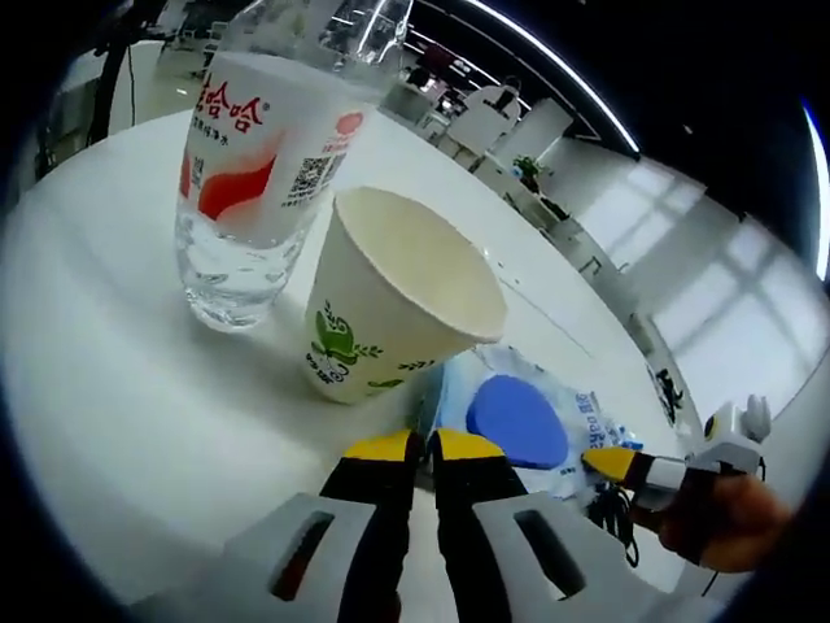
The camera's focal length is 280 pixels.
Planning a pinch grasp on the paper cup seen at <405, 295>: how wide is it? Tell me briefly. Around 6.7 cm, I'd say.
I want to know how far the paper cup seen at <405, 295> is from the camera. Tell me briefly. Around 7.0 cm.
